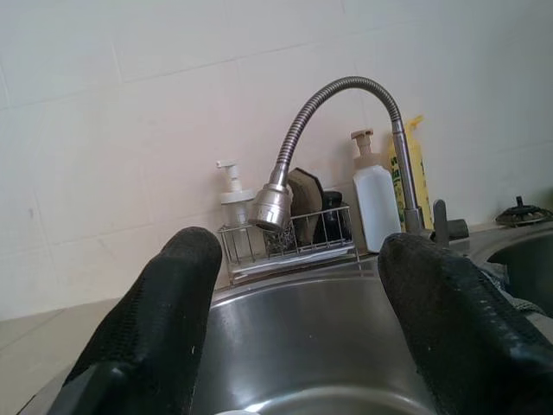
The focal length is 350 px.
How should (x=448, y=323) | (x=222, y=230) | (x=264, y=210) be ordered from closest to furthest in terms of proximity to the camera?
(x=448, y=323) < (x=264, y=210) < (x=222, y=230)

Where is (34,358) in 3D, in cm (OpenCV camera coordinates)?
(-28.0, 17.4, 40.8)

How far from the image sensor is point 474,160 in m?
0.58

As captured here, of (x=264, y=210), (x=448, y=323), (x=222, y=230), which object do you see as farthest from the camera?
(x=222, y=230)

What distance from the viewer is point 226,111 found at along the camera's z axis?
1.909ft

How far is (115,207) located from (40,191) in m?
0.13

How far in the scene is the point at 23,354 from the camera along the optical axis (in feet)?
1.41

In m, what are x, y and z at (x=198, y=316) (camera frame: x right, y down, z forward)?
(-0.018, 0.025, 0.081)

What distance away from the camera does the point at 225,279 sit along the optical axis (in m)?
0.56

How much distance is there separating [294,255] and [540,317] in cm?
31.1

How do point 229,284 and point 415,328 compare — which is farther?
point 229,284

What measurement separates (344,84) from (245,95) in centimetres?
21.5

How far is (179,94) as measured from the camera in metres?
0.58

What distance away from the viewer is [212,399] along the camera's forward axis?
0.42 m

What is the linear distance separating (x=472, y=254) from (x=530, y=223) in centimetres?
15.8

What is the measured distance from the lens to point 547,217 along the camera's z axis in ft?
1.78

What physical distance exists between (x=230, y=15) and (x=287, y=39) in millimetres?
102

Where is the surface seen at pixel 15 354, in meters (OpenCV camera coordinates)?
(-0.320, 0.179, 0.432)

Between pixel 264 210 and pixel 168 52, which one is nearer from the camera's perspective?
pixel 264 210

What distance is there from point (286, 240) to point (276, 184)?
201 mm

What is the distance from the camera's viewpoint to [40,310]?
0.61 metres

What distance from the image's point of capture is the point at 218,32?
22.60 inches

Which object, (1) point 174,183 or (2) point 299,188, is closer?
(2) point 299,188
